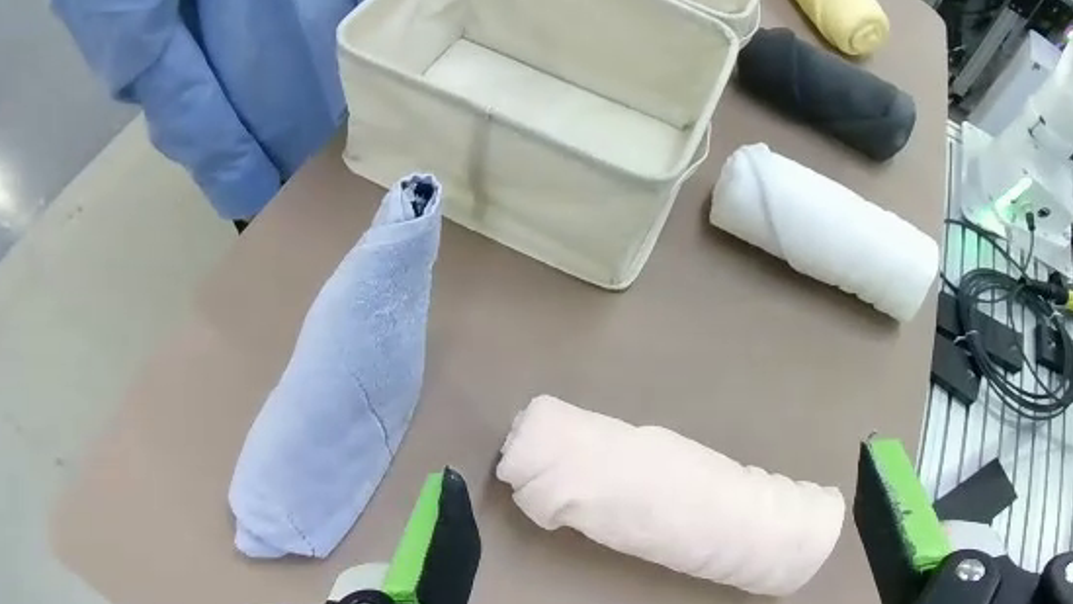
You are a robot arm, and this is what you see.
### Looking at this photo's reflection in a mirror, which side of the picture is the white roll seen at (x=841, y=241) on, right or left?
left

### Would the white roll mostly fit inside a crop of the image's right half?
yes

